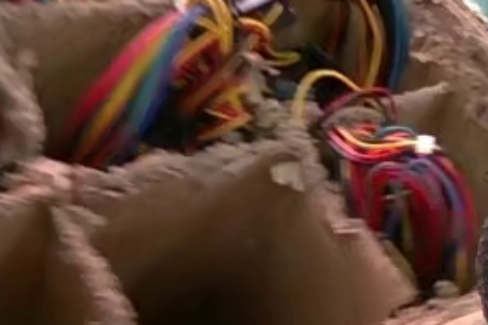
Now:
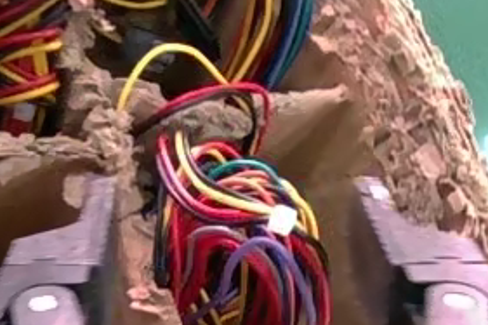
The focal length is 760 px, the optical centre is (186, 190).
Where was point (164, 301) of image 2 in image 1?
[358, 225]
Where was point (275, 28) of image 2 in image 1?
[385, 51]
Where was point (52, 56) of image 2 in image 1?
[243, 97]
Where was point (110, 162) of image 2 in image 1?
[299, 151]
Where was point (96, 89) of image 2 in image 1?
[277, 110]
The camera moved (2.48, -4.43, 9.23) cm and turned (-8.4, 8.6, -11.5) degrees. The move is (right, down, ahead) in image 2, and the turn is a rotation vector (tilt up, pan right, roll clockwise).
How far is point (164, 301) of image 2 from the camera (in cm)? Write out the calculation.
In image 1: (358, 225)
Lens distortion: small
Corrected for the turn = (358, 225) rotated by (8.4, -8.6, 11.5) degrees = (243, 136)
Parallax in y = 136 - 301 = -165 px
Pixels from centre = 136 - 190 = -54 px
Depth = (focal length * move down - pixels from centre * move ahead) / parallax = (760 * (-4.43) - (-54) * 9.23) / (-165) = (-3366.8 - (-498.42)) / (-165) = -2868.38 / (-165) = 17.4 cm
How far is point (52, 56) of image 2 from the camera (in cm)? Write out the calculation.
In image 1: (243, 97)
Lens distortion: small
Corrected for the turn = (243, 97) rotated by (8.4, -8.6, 11.5) degrees = (159, -16)
Parallax in x = 159 - 52 = 107 px
Pixels from centre = 159 - 186 = -27 px
Depth = (focal length * move right - pixels from centre * move ahead) / parallax = (760 * 2.48 - (-27) * 9.23) / 107 = (1884.8 - (-249.21)) / 107 = 2134.01 / 107 = 19.9 cm
